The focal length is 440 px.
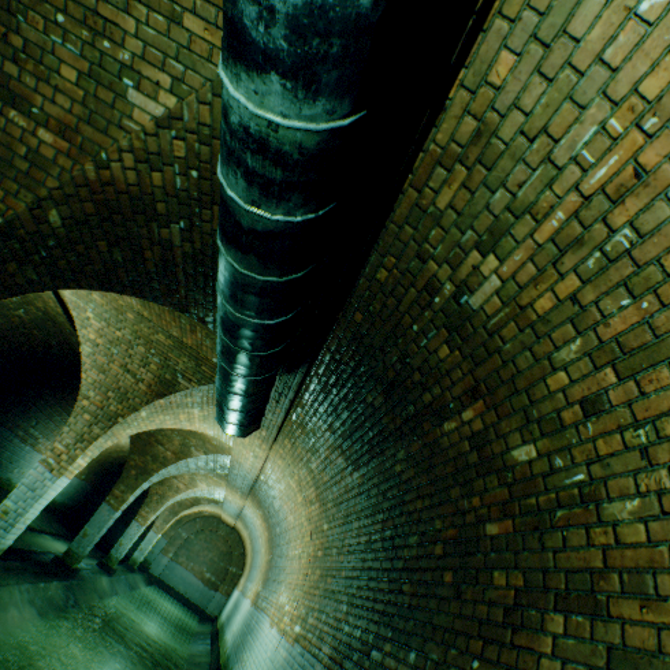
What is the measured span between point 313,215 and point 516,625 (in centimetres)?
233

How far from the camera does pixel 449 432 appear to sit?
3.31 meters

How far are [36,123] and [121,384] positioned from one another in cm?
518

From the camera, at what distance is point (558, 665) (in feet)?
6.29

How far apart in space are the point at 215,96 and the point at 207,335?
371 centimetres

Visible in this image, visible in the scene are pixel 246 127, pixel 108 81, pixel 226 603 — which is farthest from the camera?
pixel 226 603

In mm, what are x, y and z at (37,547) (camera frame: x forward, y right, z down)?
(13592, -9968, 7133)

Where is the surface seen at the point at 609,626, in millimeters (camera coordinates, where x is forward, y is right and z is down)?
(1783, 1094, 1177)

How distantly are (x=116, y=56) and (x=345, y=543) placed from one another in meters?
5.60

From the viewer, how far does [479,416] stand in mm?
2955

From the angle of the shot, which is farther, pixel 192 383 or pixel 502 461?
pixel 192 383

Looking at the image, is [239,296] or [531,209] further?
[239,296]

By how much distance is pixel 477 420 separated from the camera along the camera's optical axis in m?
2.97

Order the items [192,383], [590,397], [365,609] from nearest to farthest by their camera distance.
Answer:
[590,397] < [365,609] < [192,383]

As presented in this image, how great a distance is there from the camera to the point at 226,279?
2.74 metres

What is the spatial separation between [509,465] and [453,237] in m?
1.41

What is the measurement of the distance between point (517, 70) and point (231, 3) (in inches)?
49.9

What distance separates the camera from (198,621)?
20697 millimetres

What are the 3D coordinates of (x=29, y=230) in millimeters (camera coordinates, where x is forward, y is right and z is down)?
(3371, -2448, -830)

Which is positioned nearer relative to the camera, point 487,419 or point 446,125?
point 446,125

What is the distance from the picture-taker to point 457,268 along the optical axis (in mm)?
2816

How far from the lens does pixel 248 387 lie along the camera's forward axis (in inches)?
160

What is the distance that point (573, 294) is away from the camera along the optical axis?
2187 millimetres
